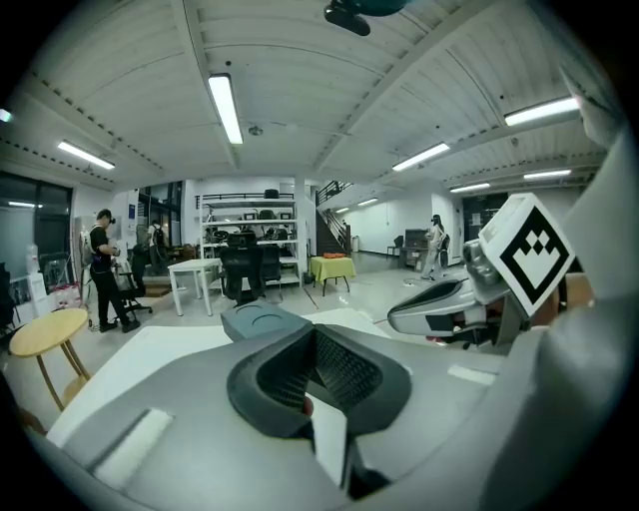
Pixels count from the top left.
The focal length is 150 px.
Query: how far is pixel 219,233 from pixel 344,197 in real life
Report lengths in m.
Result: approx. 4.70 m
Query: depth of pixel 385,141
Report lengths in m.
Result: approx. 2.39 m
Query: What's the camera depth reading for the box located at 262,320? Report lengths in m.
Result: approx. 0.38 m
